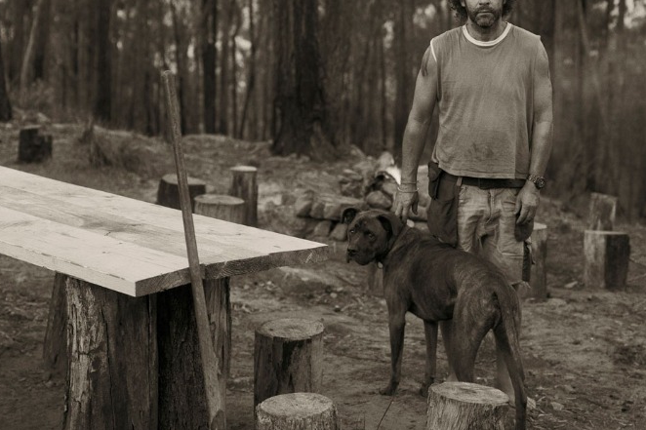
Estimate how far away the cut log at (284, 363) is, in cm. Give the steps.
Edges: (320, 322), (254, 409)
Physical span ≈ 39.9 cm
Span in pixels = √((320 − 254)² + (409 − 322)²) = 109 px
Focal length ≈ 980 px
Depth = focal length × physical span / span in pixels = 980 × 39.9 / 109 = 358.7 cm
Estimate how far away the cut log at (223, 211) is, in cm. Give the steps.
Edges: (193, 200), (246, 212)
Physical span ≈ 34.5 cm
Span in pixels = √((246 − 193)² + (212 − 200)²) = 54 px
Depth = focal length × physical span / span in pixels = 980 × 34.5 / 54 = 626.1 cm
